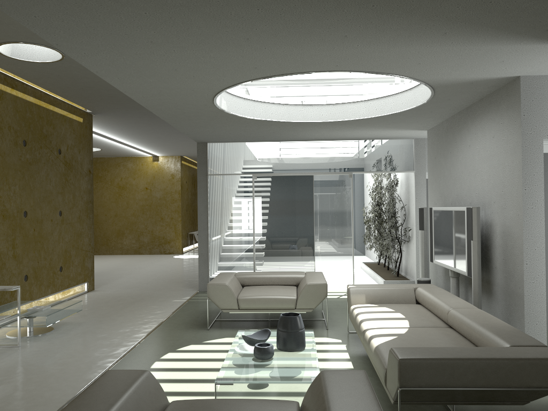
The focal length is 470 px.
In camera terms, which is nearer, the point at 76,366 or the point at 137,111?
the point at 76,366

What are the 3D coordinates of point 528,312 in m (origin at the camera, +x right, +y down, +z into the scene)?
(2.39, 1.01, 4.45)

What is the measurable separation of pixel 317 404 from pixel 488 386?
1.18 m

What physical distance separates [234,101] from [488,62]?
3.08 metres

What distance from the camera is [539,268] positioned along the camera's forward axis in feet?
14.6

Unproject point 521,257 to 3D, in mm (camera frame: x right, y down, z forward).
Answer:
(2348, 490, 4503)

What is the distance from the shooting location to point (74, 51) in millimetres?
3626

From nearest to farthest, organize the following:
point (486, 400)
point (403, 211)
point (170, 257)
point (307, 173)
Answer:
point (486, 400) < point (307, 173) < point (403, 211) < point (170, 257)

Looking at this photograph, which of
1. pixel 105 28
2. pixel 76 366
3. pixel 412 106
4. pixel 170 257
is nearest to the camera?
pixel 105 28

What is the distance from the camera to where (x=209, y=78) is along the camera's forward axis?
4.43m

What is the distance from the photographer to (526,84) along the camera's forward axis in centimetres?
447

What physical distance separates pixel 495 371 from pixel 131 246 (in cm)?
1444

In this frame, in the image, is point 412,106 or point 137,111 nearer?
point 412,106

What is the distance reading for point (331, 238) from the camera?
8456mm

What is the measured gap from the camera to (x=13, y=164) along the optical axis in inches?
252

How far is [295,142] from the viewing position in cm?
854

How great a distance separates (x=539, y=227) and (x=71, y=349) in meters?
4.89

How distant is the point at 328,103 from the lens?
6630 millimetres

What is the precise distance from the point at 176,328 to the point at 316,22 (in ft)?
13.8

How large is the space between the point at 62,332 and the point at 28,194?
214 cm

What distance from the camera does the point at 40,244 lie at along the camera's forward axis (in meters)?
7.07

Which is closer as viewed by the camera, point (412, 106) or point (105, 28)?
point (105, 28)

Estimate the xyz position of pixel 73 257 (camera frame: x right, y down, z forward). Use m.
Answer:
(-3.42, 0.88, 8.11)
